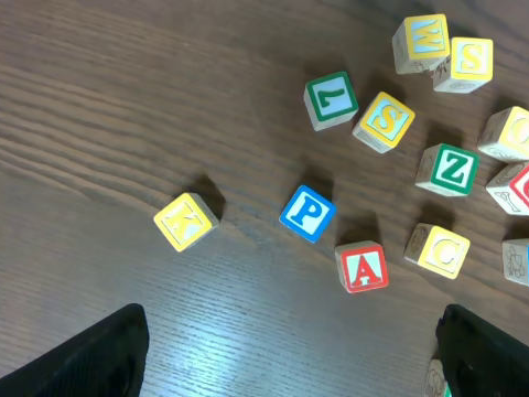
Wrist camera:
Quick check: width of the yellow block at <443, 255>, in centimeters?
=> around 2.9 cm
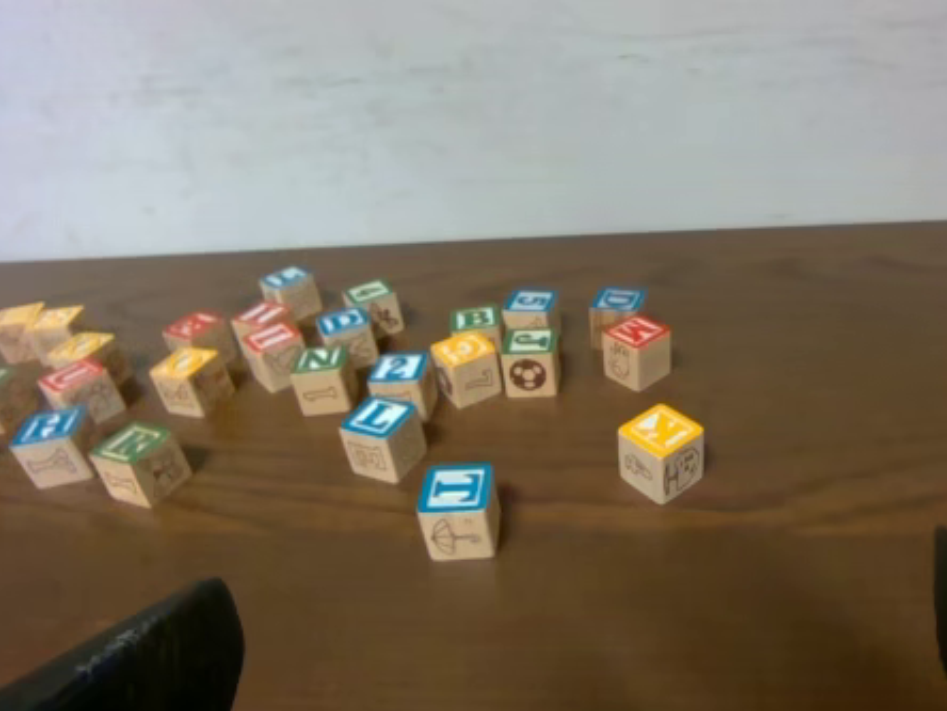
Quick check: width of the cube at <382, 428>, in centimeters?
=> around 4.2 cm
